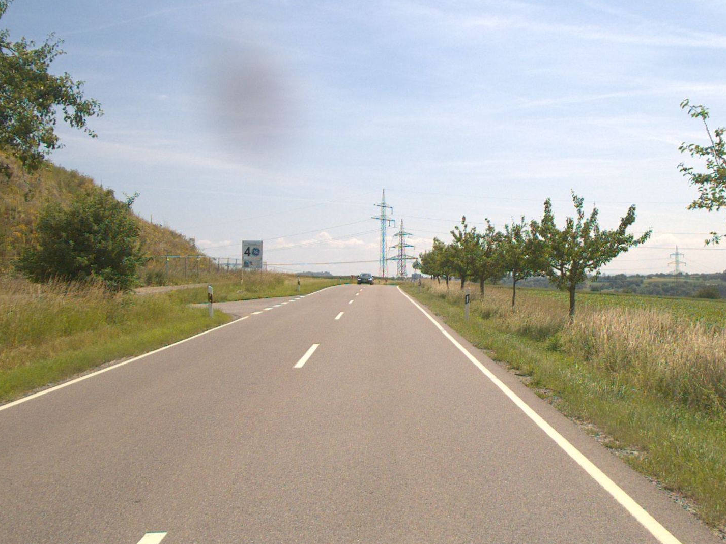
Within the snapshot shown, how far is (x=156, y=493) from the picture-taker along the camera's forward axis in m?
5.70

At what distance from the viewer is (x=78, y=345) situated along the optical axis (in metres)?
17.4

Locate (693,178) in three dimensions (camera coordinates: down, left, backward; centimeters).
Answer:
(-131, -483, -1180)

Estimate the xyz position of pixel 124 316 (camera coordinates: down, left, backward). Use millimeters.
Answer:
(1107, 6183, -21649)

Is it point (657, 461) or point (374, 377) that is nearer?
point (657, 461)

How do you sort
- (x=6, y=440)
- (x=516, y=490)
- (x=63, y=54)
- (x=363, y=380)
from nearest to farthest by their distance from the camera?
(x=516, y=490) → (x=6, y=440) → (x=363, y=380) → (x=63, y=54)

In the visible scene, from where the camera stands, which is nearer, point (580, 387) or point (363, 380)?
point (580, 387)

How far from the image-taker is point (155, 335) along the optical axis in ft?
61.3

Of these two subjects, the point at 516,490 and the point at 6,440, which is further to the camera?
the point at 6,440

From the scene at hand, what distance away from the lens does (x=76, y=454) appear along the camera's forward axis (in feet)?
22.9

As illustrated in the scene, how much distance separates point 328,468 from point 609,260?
1858 cm

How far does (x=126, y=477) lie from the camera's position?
20.2 feet

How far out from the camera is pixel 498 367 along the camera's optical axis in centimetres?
1352

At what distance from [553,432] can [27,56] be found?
11.3 meters

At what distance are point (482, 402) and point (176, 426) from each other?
358 centimetres

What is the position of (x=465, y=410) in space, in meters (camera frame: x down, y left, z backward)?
(1.48, -1.15, -9.19)

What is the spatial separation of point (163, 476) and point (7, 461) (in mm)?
1592

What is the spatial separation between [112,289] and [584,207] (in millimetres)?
13643

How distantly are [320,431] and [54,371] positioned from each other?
250 inches

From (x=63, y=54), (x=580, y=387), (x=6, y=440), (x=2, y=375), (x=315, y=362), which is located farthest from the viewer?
(x=63, y=54)

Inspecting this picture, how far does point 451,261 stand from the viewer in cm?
5371

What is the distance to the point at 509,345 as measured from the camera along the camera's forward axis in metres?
16.5

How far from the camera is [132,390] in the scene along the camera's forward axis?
10.8m
